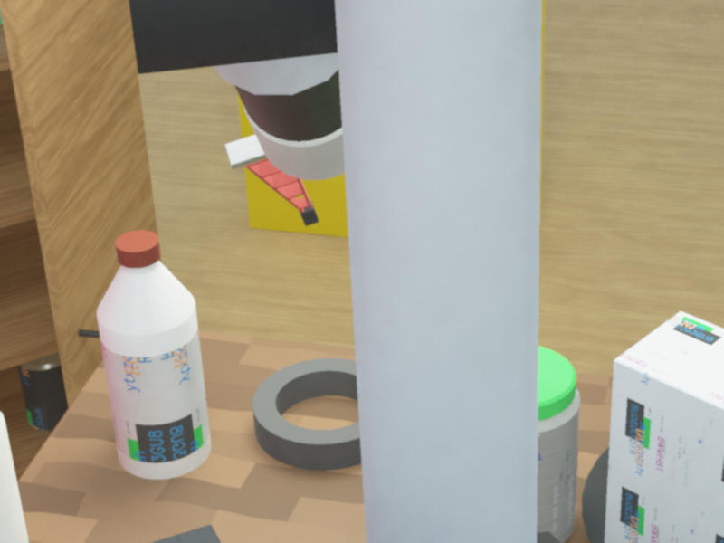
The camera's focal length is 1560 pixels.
What's the distance to the surface at <554, 237> from the camera position? Give it in inches. Answer in JSON.
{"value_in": 116.5}
What is the depth value of the bottle near <153, 365>? Give it in inches. Answer in JSON.
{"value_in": 43.0}
How far apart are the surface at <470, 286> and the bottle near <153, 365> in real space, point to point? Give it in inches. Answer in JSON.
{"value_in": 19.6}
The surface at <570, 306> closer than the surface at <281, 456>? Answer in JSON.
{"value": false}
which one closer to camera, the surface at <197, 271> or the surface at <279, 458>? Answer in JSON.
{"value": "surface at <279, 458>"}
Tell me the distance from the camera to the surface at <374, 309>. Give it in inches. Answer in JSON.
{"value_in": 25.8}
How far does the surface at <470, 286> lie from the point of view of this shot? Give it in inches. Answer in JSON.
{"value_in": 25.0}
